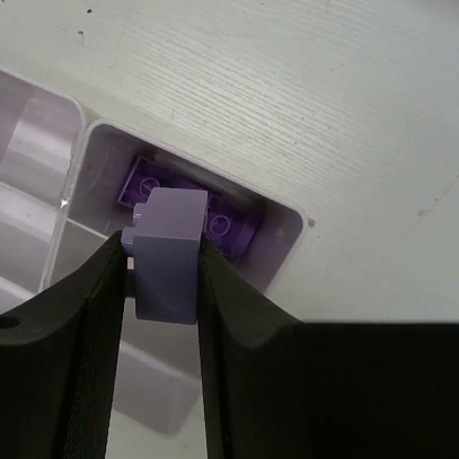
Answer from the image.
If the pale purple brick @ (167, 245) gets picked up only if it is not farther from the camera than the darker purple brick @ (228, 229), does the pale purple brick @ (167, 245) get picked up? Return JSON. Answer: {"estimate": "yes"}
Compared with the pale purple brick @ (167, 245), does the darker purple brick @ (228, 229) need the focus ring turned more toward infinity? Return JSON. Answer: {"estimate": "yes"}
